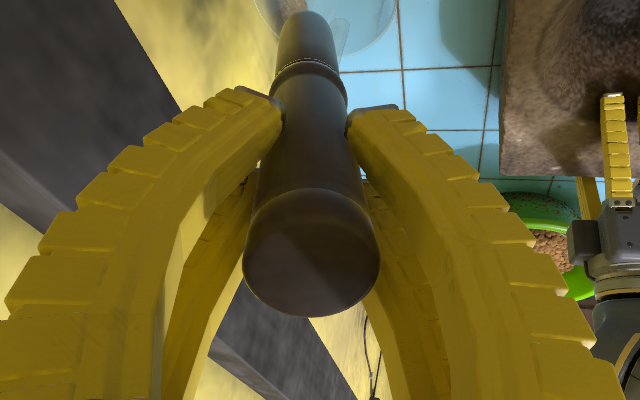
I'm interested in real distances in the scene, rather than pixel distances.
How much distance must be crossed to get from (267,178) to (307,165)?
0.47 inches

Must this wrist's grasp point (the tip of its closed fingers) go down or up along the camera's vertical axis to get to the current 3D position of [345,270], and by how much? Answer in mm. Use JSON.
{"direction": "down", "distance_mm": 30}

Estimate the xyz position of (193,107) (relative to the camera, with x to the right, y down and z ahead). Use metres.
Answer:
(-0.035, -0.026, 0.117)

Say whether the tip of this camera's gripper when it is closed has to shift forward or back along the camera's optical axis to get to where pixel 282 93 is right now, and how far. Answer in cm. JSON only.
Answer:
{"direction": "forward", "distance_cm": 2.1}

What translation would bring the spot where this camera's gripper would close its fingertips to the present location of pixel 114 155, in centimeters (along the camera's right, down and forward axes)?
(-10.6, -1.0, 7.9)

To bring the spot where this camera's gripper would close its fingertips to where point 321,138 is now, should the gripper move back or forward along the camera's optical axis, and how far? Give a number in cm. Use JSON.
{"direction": "back", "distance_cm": 2.1}

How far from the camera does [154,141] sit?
103 mm

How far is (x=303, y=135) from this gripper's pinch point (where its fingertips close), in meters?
0.021

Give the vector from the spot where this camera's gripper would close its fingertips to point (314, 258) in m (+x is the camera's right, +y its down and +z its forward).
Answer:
(0.002, 0.027, -0.049)

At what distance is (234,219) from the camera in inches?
5.09

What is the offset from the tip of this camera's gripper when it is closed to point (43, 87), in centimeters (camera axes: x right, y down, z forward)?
(-11.7, -3.6, 3.8)

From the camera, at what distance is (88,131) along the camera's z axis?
0.208m

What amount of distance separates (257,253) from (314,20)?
0.720 feet

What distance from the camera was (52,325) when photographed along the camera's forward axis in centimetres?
6.3

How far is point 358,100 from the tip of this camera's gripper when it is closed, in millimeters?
476

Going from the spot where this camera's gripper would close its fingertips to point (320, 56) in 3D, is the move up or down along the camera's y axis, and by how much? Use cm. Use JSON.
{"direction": "up", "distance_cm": 5.7}

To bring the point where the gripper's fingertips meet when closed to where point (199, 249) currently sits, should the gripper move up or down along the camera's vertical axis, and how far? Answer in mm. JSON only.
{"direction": "down", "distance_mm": 28}

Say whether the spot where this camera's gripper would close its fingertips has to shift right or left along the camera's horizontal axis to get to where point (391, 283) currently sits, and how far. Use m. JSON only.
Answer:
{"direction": "right", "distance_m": 0.024}

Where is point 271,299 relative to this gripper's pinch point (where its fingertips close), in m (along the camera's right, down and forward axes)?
(-0.008, 0.038, -0.042)
